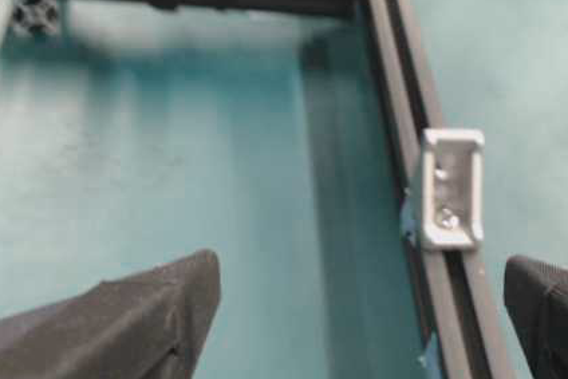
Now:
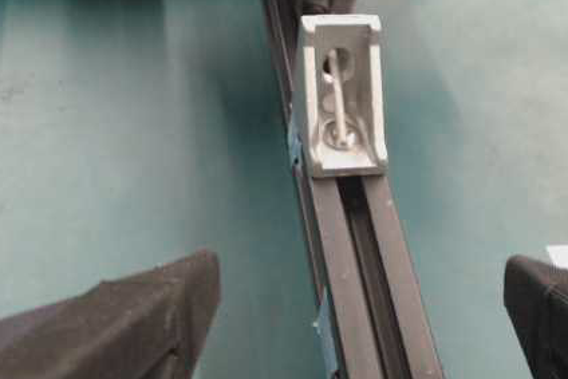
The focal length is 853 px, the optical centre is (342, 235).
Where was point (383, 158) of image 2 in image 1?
[479, 238]
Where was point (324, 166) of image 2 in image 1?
[434, 241]
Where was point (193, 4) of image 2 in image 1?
[316, 94]
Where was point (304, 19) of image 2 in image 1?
[427, 132]
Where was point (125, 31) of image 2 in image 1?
[264, 115]
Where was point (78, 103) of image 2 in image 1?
[231, 174]
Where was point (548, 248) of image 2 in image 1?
out of view
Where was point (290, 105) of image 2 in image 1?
[404, 189]
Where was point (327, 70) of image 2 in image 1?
[439, 168]
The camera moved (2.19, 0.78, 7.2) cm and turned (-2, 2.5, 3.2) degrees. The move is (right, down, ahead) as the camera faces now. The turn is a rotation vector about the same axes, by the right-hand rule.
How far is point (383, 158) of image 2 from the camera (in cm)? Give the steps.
Same point in image 1: (479, 238)
Lens distortion: small
With the camera's turn undone = (479, 238) rotated by (2, -2.5, -3.2) degrees = (440, 202)
Parallax in x = 440 - 383 = 57 px
Pixels from centre = 440 - 342 = 98 px
Depth = (focal length × move right - pixels from centre × move ahead) / parallax = (853 × 2.19 - 98 × 7.2) / 57 = (1868.07 - 705.6) / 57 = 1162.47 / 57 = 20.4 cm
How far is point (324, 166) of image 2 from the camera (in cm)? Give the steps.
Same point in image 1: (434, 241)
Lens distortion: small
With the camera's turn undone = (434, 241) rotated by (2, -2.5, -3.2) degrees = (396, 207)
Parallax in x = 396 - 324 = 72 px
Pixels from centre = 396 - 342 = 54 px
Depth = (focal length × move right - pixels from centre × move ahead) / parallax = (853 × 2.19 - 54 × 7.2) / 72 = (1868.07 - 388.8) / 72 = 1479.27 / 72 = 20.5 cm
